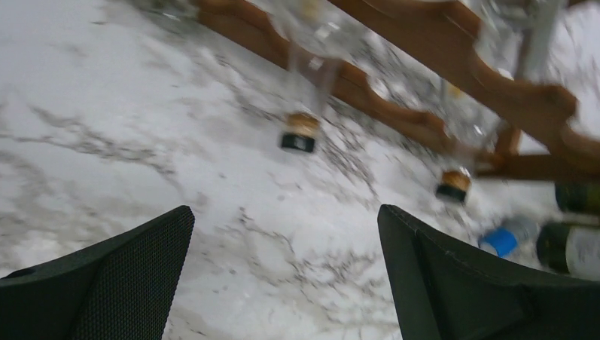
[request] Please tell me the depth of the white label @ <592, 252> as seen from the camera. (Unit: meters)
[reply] 0.370 m
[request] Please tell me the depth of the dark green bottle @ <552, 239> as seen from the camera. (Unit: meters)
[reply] 0.413 m
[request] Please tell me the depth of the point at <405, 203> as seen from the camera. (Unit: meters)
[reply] 0.345 m
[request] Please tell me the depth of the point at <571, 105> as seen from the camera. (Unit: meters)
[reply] 0.207 m
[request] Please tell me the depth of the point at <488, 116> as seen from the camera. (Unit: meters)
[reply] 0.307 m
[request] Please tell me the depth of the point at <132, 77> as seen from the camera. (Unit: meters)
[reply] 0.247 m
